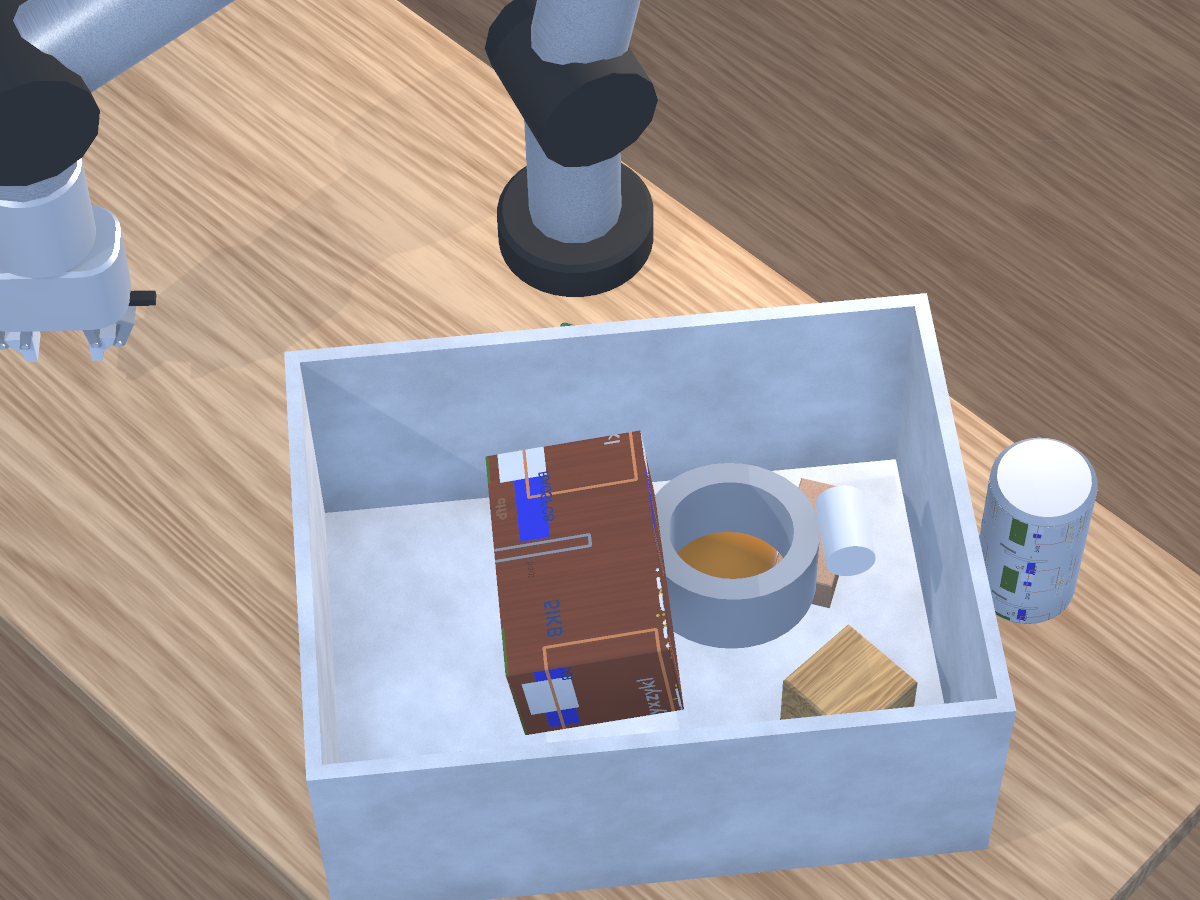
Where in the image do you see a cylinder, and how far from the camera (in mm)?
(845, 531), 1724 mm

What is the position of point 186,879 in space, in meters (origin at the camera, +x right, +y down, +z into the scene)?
(-0.354, 0.367, 2.466)

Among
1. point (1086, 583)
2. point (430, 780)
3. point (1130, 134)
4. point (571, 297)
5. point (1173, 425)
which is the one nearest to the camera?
point (430, 780)

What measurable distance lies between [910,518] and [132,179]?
0.622m

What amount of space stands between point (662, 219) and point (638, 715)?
0.498 metres

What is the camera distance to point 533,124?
1.871 metres

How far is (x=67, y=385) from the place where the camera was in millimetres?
1974

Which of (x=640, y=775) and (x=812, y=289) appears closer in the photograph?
(x=640, y=775)

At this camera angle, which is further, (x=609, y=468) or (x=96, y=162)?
(x=96, y=162)

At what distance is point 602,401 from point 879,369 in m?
0.178

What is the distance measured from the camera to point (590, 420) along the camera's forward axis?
6.079ft

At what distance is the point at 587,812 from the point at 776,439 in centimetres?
33.4

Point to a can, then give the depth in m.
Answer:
(1036, 527), 1.759 m

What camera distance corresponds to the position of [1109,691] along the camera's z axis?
182.5cm

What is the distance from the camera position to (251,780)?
179.7 cm

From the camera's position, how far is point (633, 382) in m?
1.824

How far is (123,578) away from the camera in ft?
6.181

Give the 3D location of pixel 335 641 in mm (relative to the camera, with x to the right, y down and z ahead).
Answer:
(-170, 123, 1851)

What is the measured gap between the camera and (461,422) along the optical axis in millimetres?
1840
